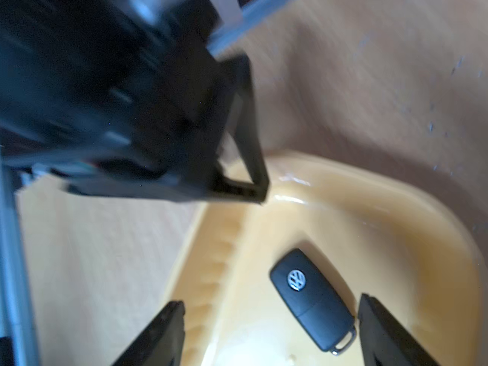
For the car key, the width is 1.3 inches.
